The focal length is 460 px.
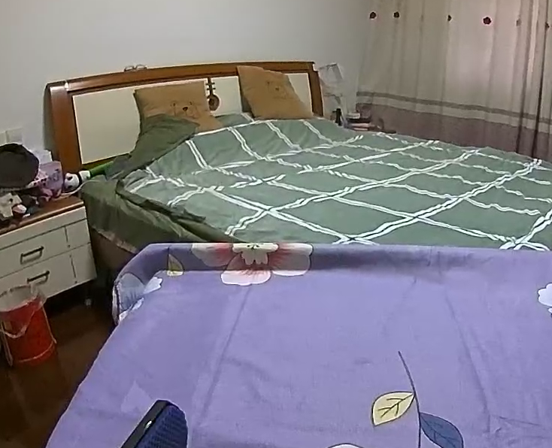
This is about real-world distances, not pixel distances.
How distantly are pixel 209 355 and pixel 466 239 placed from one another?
0.908m

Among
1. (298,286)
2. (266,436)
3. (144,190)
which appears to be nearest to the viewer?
(266,436)

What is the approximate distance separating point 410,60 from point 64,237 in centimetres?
276.6

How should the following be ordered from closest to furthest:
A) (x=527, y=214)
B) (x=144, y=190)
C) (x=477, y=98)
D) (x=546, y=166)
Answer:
1. (x=527, y=214)
2. (x=144, y=190)
3. (x=546, y=166)
4. (x=477, y=98)

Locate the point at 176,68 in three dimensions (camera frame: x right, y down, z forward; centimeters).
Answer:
(-59.2, -88.9, 251.3)

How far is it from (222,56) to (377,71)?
140.6 cm

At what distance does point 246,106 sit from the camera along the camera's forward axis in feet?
9.200

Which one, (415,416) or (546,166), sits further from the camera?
(546,166)

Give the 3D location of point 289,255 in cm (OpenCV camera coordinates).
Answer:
(1.9, 4.3, 63.5)

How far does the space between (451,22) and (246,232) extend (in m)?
2.706

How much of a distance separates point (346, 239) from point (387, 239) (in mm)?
108

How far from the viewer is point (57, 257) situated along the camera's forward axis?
6.183ft

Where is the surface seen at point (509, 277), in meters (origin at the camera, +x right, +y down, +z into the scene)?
(0.311, 0.068, 0.562)

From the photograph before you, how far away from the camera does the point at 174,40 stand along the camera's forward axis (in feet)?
8.263

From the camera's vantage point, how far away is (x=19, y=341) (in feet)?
5.250

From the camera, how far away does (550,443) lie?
0.295 metres

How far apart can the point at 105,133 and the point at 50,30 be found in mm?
639

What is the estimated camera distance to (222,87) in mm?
2724

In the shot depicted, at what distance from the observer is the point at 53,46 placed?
2041 millimetres

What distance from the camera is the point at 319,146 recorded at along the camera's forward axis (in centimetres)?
253.5

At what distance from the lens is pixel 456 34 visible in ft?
10.035

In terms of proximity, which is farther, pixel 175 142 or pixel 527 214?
pixel 175 142

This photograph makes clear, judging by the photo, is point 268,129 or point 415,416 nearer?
point 415,416
